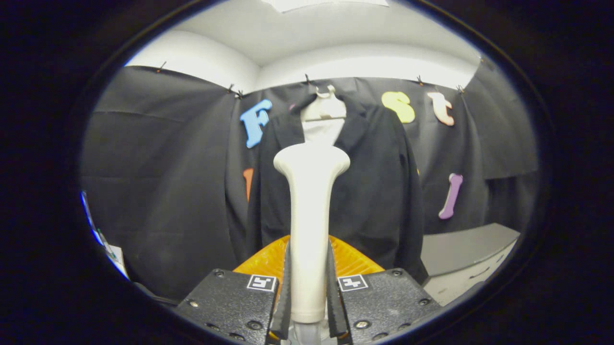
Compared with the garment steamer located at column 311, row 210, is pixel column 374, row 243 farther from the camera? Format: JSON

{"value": true}

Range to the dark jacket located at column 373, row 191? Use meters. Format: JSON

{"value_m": 0.321}

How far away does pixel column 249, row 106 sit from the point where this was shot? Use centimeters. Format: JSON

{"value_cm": 101.2}

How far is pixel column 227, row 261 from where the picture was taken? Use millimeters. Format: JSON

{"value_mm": 760}

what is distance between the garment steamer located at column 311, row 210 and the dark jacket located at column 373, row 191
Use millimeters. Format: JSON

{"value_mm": 236}

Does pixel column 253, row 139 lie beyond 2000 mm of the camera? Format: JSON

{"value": false}

